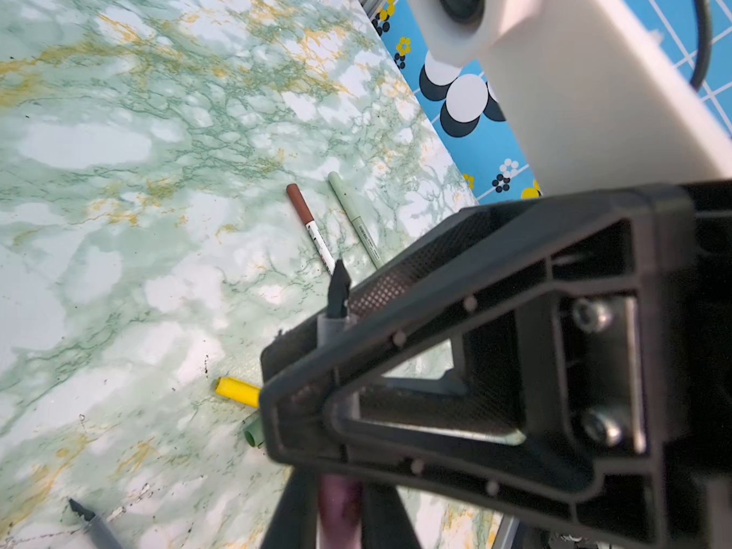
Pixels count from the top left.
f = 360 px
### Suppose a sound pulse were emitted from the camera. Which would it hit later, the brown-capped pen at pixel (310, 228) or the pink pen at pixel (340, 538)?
the brown-capped pen

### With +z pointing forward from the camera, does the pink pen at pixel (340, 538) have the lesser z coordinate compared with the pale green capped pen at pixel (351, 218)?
yes

